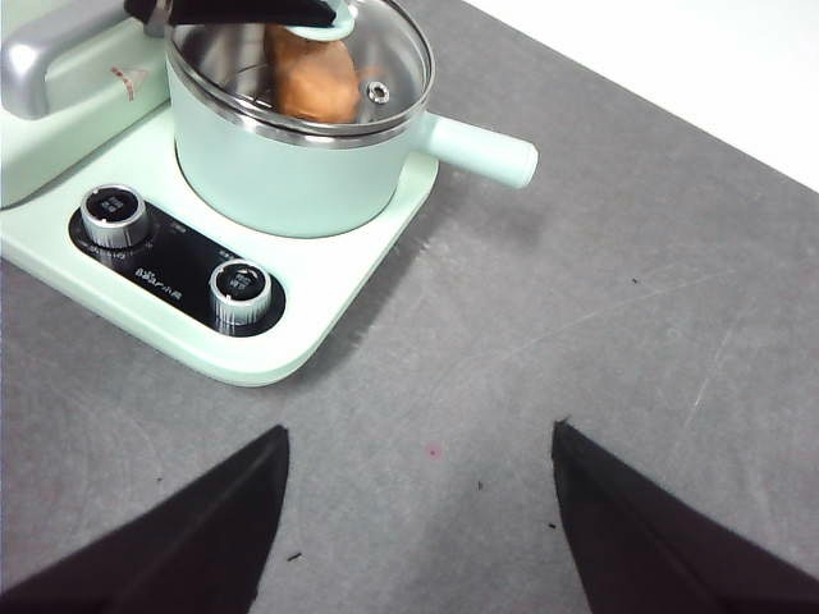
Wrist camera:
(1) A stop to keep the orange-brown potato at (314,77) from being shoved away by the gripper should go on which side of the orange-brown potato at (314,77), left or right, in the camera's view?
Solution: Left.
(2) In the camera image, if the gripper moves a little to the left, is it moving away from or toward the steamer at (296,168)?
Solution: Toward.
